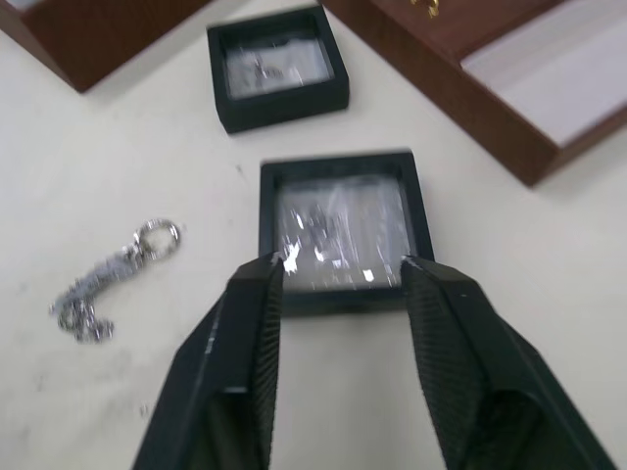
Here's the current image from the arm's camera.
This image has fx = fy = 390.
1. How wide do my fingers need to spread to hold the box at column 343, row 217?
(1) 30 millimeters
(2) 66 millimeters
(3) 144 millimeters
2
2. Quick one: depth of the small square black-framed display case at column 320, row 95?
(1) 437 millimeters
(2) 187 millimeters
(3) 286 millimeters
2
3. how far the box at column 343, row 217 from the small square black-framed display case at column 320, row 95
(1) 103 millimeters
(2) 65 millimeters
(3) 41 millimeters
(4) 26 millimeters
2
